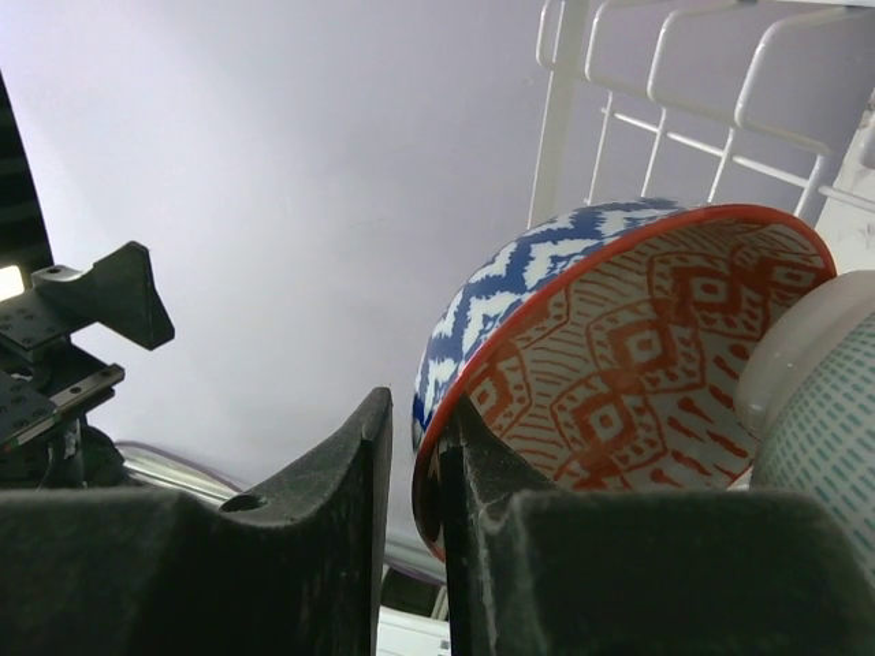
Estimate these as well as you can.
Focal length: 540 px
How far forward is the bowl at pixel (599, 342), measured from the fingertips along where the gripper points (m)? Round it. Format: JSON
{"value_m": 0.03}
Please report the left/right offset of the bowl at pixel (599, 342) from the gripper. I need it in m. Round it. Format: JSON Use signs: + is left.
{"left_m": -0.06}
